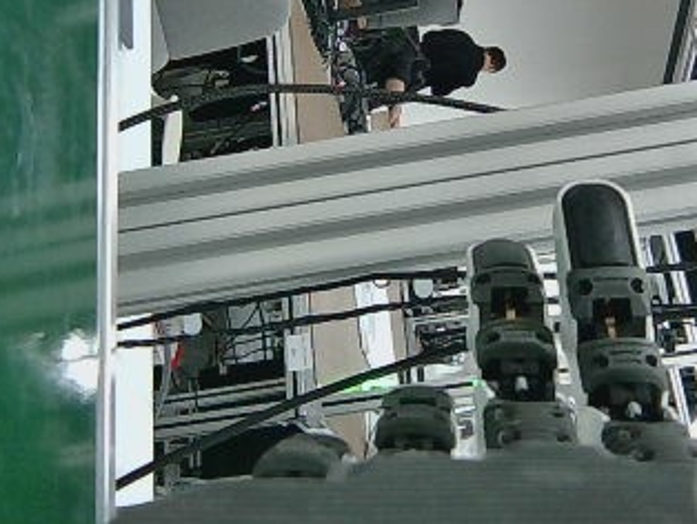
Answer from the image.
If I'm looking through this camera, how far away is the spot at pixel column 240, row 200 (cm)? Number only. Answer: 46.4
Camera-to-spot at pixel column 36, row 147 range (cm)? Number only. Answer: 27.4
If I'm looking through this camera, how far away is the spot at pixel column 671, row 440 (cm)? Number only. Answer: 19.5
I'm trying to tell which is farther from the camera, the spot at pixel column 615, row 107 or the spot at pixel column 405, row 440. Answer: spot at pixel column 615, row 107
